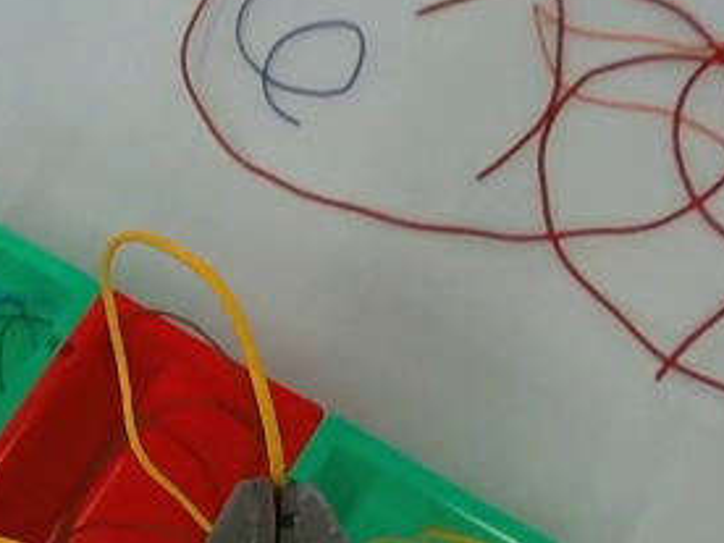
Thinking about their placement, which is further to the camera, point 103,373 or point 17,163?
point 17,163

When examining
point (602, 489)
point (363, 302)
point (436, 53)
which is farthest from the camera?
point (436, 53)

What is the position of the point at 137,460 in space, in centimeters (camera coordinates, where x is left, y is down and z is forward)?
(11.1, 9.4, 49.6)

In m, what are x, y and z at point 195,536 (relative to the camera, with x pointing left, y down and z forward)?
(0.080, 0.127, 0.478)

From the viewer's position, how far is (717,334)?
0.493m

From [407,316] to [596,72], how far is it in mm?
167

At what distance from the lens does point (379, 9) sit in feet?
1.977

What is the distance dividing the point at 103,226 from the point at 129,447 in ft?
0.434

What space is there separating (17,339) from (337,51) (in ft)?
0.784

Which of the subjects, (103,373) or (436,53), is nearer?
(103,373)

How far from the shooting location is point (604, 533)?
45.9 cm

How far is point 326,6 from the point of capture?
23.97 inches

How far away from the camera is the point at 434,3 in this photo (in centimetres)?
59.9

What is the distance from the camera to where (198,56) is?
0.607m

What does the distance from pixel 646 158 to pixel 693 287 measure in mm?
74

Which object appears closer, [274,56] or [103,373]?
[103,373]

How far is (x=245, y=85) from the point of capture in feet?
1.945

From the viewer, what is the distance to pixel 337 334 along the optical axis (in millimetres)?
518

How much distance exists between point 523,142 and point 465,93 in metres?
0.045

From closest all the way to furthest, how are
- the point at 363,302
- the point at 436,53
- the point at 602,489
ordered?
the point at 602,489
the point at 363,302
the point at 436,53

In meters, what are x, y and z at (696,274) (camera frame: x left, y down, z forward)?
(-0.160, 0.002, 0.508)

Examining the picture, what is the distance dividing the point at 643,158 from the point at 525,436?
158 mm

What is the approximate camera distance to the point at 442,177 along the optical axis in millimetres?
549
